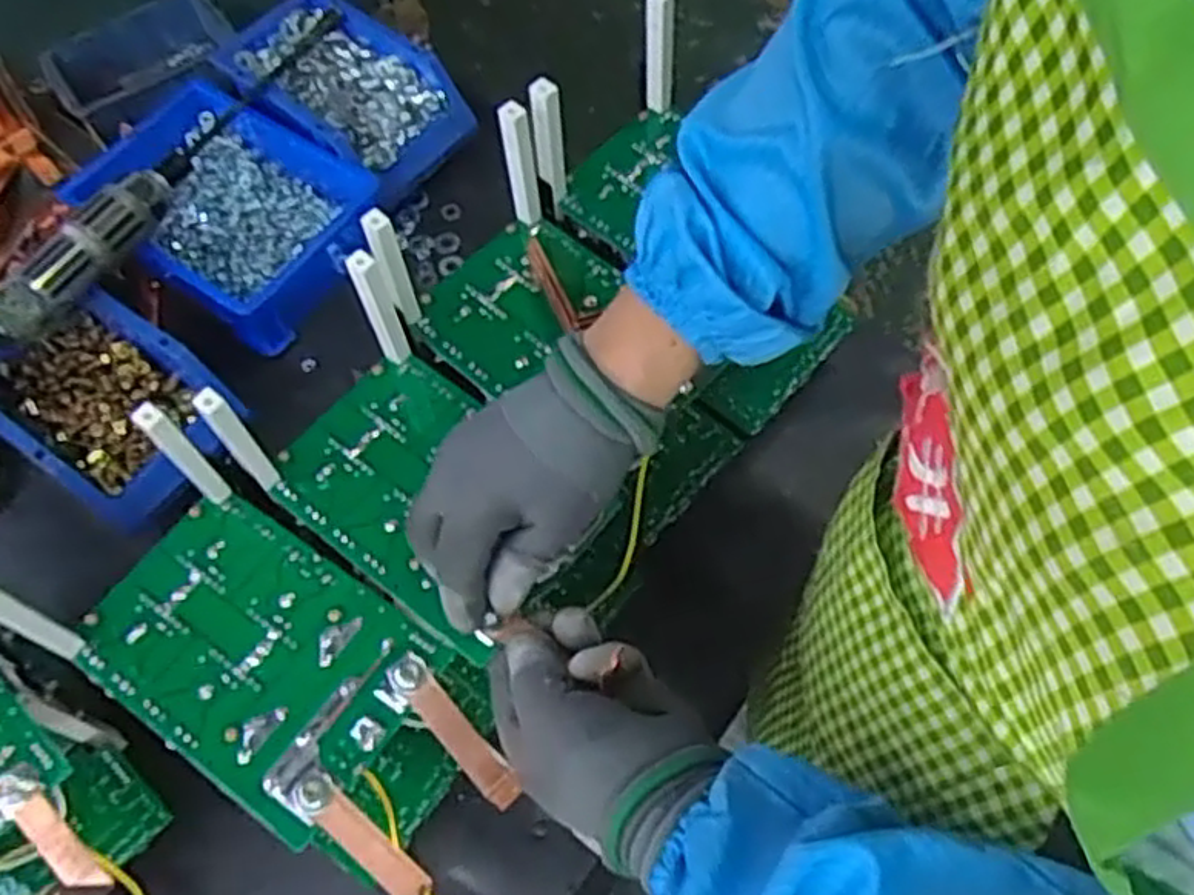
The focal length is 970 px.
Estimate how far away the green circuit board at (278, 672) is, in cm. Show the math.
Edges: (132, 567), (435, 807)
Actual span: about 19.1 cm
Apparent span = sqrt((435 - 132)^2 + (807 - 567)^2) = 387 px
Distance from the camera = focal length * actual span / apparent span = 970 * 19.1 / 387 = 47.9 cm
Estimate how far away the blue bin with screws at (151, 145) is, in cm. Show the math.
Edges: (135, 127), (334, 283)
Actual span: about 19.2 cm
Apparent span = sqrt((334 - 135)^2 + (283 - 127)^2) = 253 px
Distance from the camera = focal length * actual span / apparent span = 970 * 19.2 / 253 = 73.6 cm
